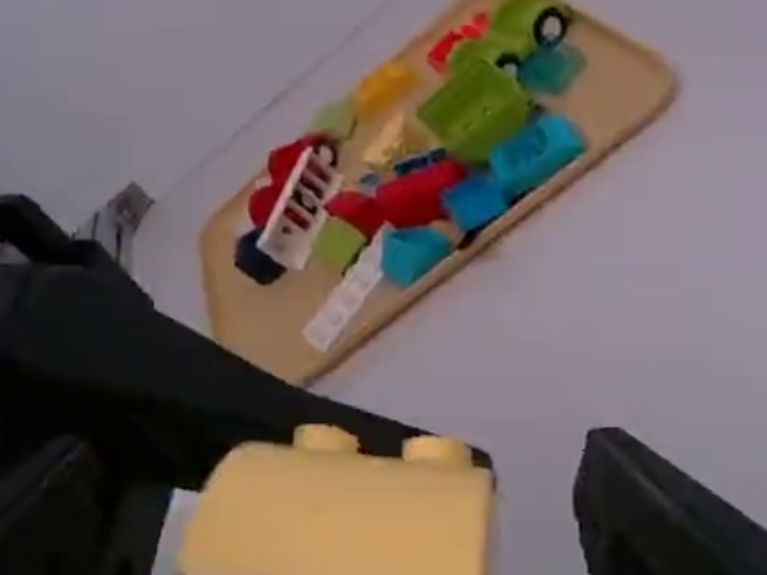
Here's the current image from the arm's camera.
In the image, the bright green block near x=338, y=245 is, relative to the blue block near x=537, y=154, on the left.
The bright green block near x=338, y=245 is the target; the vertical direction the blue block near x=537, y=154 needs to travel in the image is down.
